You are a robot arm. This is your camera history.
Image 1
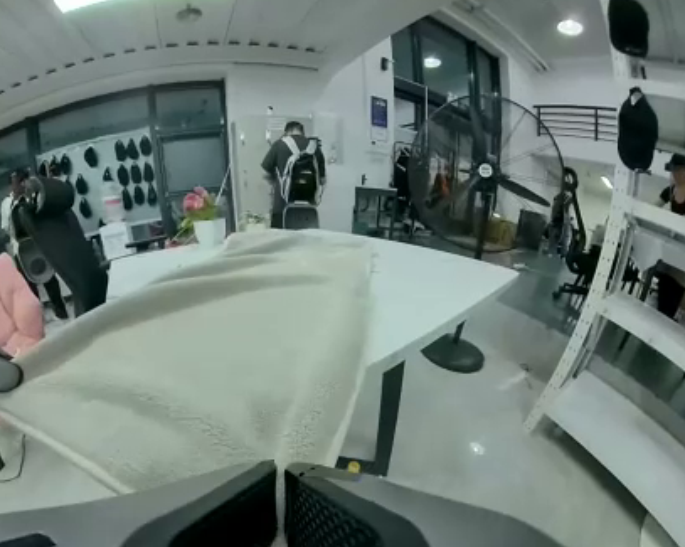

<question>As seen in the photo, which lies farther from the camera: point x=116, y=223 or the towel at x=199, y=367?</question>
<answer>That's point x=116, y=223.</answer>
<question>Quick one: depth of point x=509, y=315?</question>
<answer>Looks like 1650 millimeters.</answer>
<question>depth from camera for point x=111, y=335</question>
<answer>Point x=111, y=335 sits about 166 millimeters away.</answer>
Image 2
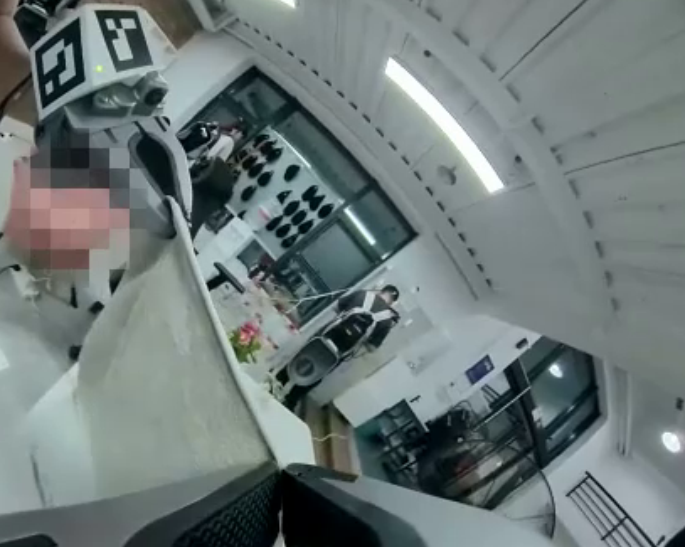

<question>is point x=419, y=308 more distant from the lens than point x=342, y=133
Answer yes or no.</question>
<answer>no</answer>
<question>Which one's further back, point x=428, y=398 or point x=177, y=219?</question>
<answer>It's point x=428, y=398.</answer>
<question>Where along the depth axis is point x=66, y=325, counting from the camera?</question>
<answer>Estimated at 809 millimeters.</answer>
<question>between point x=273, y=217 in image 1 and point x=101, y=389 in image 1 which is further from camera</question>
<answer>Point x=273, y=217 in image 1.</answer>
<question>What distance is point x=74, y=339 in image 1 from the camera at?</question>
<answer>I'd estimate 153 millimeters.</answer>
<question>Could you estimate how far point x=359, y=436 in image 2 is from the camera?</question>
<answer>That's 2890 millimeters.</answer>
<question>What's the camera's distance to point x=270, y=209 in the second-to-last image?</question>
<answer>Point x=270, y=209 in the second-to-last image sits about 2919 millimeters away.</answer>
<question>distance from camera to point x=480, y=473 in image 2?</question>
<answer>About 3979 millimeters from the camera.</answer>
